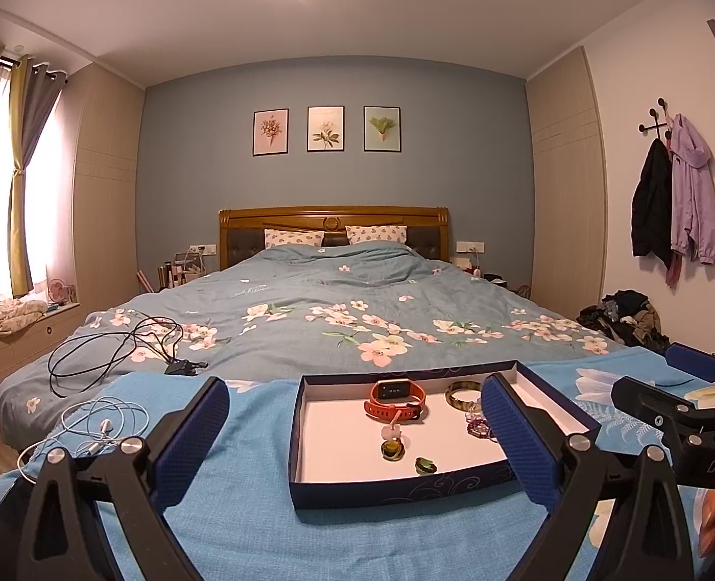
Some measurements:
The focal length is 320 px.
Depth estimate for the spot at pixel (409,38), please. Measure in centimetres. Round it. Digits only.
184

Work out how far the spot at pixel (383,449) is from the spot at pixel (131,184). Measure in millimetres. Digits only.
3033

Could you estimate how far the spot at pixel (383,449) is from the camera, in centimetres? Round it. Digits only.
27

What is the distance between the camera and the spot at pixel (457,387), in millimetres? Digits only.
390

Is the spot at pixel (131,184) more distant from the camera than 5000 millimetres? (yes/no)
no

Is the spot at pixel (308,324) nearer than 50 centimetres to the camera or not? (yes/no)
no

